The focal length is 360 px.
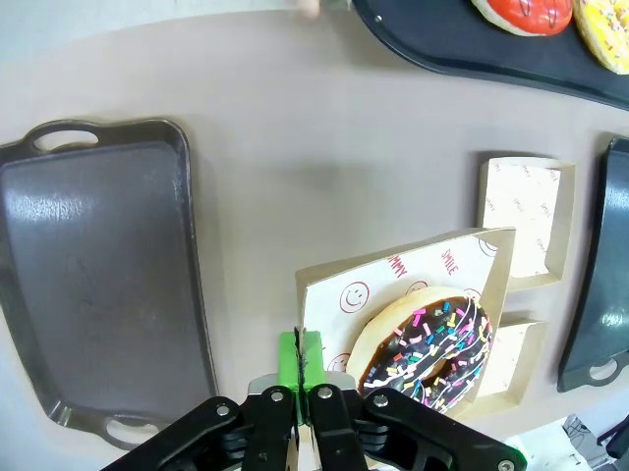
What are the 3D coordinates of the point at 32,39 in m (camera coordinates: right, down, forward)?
(-0.312, -0.230, 0.266)

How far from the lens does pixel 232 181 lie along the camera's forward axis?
334 millimetres

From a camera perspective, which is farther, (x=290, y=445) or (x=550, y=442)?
(x=550, y=442)

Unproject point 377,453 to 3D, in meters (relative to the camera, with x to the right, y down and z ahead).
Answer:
(0.021, 0.064, 0.094)

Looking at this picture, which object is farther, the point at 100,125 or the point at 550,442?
the point at 550,442

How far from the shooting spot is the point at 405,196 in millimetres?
353

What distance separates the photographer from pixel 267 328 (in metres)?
0.38

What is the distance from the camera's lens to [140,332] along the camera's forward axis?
0.36 meters

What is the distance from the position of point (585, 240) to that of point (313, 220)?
1.219ft

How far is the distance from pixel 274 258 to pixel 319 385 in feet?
0.85

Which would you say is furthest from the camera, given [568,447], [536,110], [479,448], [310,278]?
[568,447]

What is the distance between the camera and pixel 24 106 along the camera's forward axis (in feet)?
0.94

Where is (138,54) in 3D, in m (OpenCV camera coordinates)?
(-0.168, -0.186, 0.290)

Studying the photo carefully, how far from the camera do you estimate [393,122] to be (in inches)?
13.02

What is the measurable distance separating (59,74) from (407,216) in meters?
0.41

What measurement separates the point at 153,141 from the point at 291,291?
0.677 ft

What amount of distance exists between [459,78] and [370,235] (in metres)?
0.19

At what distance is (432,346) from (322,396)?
0.287 feet

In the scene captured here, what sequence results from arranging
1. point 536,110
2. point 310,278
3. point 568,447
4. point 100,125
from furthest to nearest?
point 568,447
point 536,110
point 100,125
point 310,278

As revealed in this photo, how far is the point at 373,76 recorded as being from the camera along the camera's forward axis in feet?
1.04

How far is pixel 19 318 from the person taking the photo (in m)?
0.35

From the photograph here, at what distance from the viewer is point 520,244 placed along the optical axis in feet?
1.25

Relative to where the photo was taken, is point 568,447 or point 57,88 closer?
point 57,88
